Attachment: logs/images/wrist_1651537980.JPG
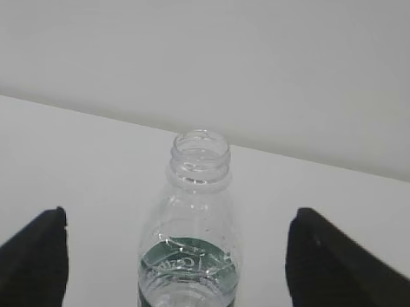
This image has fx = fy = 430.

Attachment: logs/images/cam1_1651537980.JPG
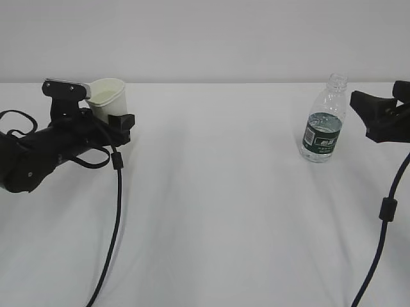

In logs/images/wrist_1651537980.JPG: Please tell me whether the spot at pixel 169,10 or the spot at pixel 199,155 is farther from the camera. spot at pixel 169,10
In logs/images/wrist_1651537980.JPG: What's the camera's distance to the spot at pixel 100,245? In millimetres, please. 381
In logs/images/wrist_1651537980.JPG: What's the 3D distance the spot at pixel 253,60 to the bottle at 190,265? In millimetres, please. 309
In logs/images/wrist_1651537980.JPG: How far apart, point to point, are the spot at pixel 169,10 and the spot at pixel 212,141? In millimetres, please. 303
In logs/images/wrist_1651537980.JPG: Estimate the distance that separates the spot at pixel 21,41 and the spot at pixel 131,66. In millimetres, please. 156
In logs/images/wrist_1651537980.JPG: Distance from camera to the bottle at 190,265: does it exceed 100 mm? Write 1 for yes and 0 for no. 1
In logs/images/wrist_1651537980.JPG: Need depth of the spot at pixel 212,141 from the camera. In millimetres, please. 220
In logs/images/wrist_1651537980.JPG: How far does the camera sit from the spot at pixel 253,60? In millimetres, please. 487
